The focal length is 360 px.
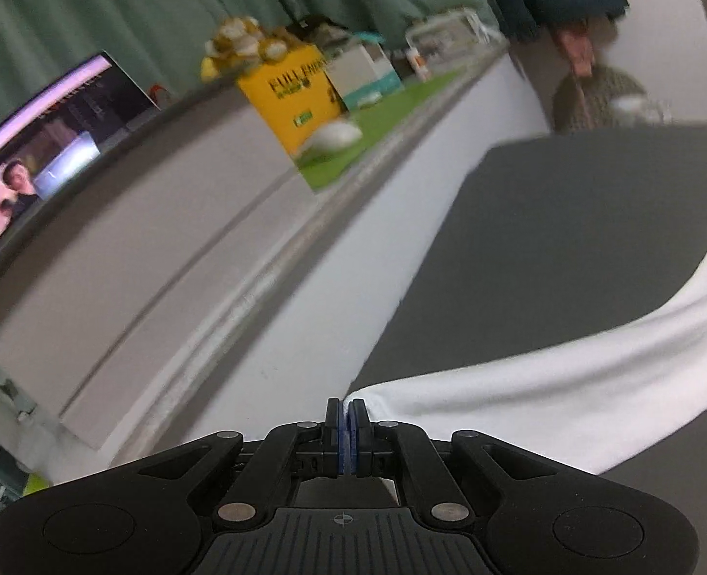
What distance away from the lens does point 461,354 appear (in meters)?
0.271

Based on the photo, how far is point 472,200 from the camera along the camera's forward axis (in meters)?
0.453

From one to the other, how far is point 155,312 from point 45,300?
0.110 metres

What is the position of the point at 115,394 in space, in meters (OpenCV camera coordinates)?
(-0.218, 0.093, 0.277)

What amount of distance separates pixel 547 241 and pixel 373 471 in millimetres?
304

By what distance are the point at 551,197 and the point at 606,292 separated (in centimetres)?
17.1

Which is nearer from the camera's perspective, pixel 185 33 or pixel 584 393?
pixel 584 393

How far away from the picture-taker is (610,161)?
0.363m

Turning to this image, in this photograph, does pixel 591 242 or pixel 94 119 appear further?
pixel 94 119

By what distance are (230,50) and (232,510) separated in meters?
1.081

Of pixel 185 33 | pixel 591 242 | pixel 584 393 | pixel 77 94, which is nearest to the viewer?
pixel 584 393

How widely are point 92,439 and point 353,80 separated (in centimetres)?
97.3

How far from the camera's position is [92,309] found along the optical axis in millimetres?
273

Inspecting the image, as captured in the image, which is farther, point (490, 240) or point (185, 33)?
point (185, 33)

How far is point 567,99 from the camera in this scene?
1.154 metres

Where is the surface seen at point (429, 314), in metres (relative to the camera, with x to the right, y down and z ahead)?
(0.068, 0.024, 0.327)

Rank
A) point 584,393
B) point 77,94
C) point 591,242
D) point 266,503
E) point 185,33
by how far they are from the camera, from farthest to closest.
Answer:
point 185,33
point 77,94
point 591,242
point 584,393
point 266,503

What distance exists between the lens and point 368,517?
5.8cm

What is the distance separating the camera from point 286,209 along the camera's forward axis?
401 millimetres

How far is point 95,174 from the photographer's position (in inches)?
10.88

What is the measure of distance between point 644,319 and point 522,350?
0.097 m

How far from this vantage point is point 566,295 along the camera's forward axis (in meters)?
0.260

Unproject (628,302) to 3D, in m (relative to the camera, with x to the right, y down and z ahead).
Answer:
(0.204, 0.005, 0.219)
